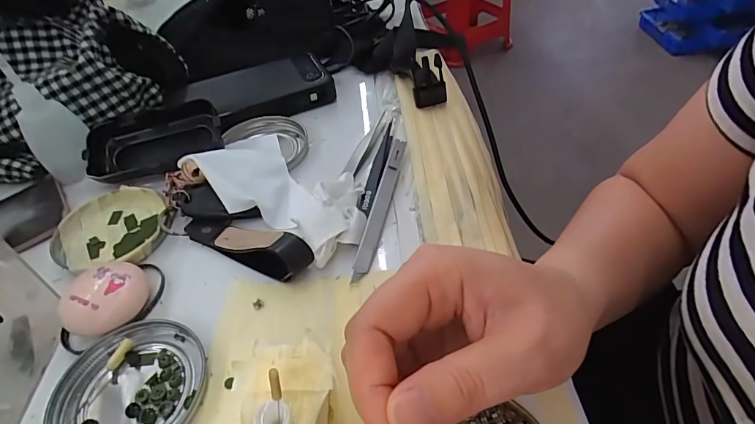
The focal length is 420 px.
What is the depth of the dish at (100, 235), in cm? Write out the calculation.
Edges: (50, 253), (165, 234)
Physical span across the line of sight ~ 8.6 cm
Span in the image = sqrt((165 - 50)**2 + (253 - 234)**2) = 117 px
Depth = focal length * physical span / span in the image = 420 * 8.6 / 117 = 30.9 cm
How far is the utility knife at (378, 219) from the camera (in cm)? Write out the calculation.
Edges: (400, 140), (356, 281)
Physical span across the line of sight ~ 10.8 cm
Span in the image = sqrt((400 - 356)**2 + (281 - 140)**2) = 148 px
Depth = focal length * physical span / span in the image = 420 * 10.8 / 148 = 30.6 cm
